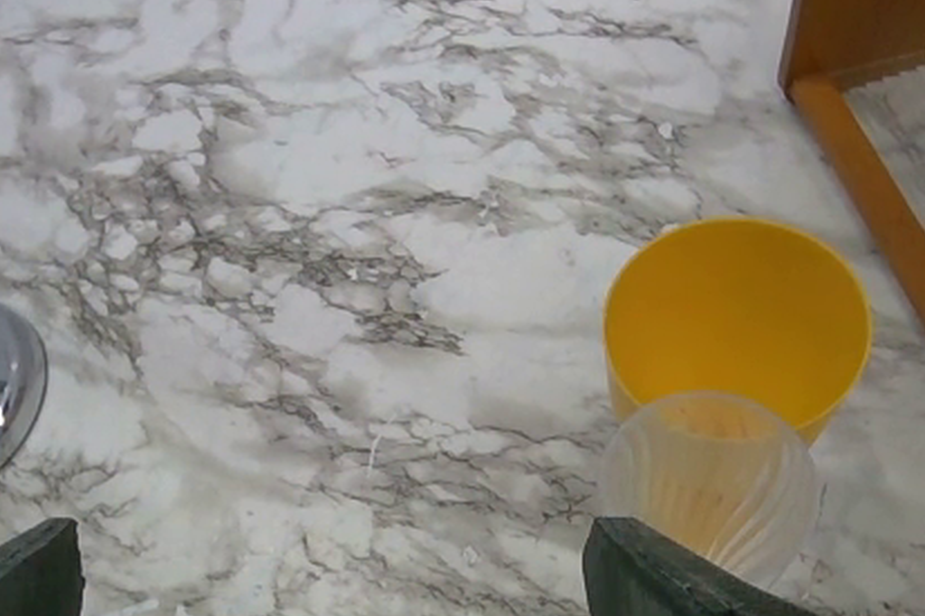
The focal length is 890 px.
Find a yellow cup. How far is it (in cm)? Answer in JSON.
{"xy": [740, 308], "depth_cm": 31.5}
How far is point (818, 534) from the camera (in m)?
0.406
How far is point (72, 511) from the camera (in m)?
0.517
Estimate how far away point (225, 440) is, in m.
0.511
